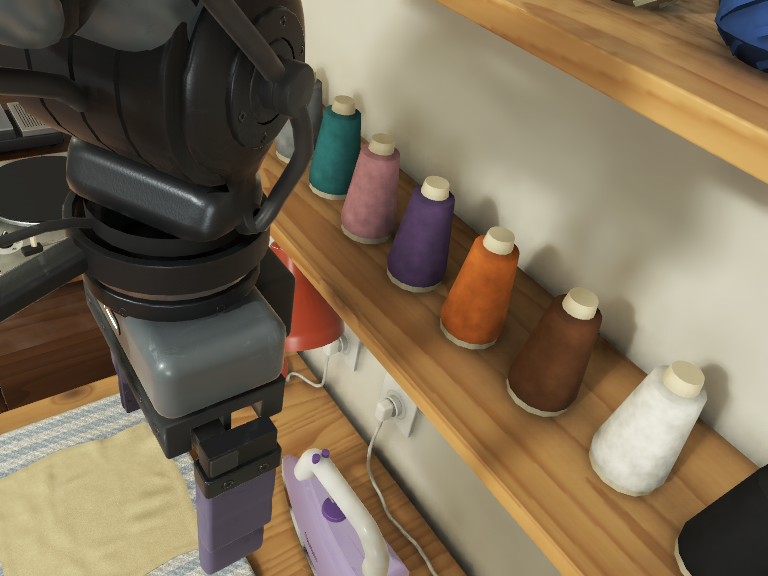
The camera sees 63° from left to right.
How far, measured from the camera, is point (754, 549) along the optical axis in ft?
1.358

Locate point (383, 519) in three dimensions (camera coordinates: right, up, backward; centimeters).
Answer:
(-0.1, -37.6, -102.6)

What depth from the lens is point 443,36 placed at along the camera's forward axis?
72.1 cm

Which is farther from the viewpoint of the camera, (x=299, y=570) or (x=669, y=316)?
(x=299, y=570)

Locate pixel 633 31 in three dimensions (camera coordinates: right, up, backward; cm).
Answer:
(14.2, 14.6, -36.1)

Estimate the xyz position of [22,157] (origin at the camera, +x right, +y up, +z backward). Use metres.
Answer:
(-0.894, 0.323, -1.563)

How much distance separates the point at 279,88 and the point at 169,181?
51 millimetres

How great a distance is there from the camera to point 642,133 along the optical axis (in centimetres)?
55.7

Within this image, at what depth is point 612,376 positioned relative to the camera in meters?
0.610

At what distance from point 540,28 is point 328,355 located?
80.8 cm

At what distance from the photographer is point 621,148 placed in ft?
1.894

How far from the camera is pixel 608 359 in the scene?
2.058 ft

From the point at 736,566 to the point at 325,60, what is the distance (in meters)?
0.793

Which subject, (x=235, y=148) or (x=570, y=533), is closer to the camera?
(x=235, y=148)

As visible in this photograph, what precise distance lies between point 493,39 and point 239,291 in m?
0.535

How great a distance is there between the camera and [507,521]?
0.876 metres

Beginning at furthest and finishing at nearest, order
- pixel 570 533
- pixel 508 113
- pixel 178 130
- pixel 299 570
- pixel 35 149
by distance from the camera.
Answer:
pixel 35 149 → pixel 299 570 → pixel 508 113 → pixel 570 533 → pixel 178 130

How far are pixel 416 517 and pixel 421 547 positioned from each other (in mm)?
51

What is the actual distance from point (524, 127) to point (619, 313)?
0.215m

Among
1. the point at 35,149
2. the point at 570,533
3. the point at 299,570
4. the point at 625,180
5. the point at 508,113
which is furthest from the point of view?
the point at 35,149

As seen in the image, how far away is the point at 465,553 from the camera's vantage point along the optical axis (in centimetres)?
98.9

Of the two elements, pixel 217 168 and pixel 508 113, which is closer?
pixel 217 168

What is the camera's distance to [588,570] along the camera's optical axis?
17.78 inches
